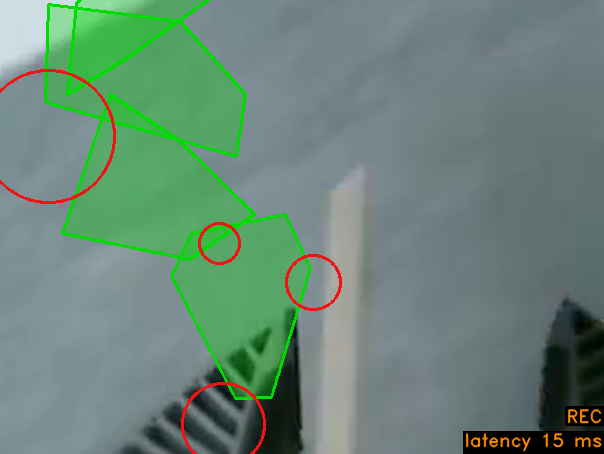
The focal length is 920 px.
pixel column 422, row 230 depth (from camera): 363 millimeters
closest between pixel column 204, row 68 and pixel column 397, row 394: Pixel column 397, row 394
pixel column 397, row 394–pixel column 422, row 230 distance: 65 millimeters
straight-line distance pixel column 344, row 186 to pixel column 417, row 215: 34 millimeters
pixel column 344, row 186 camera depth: 380 millimeters
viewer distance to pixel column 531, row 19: 385 millimeters
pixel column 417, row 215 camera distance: 366 millimeters
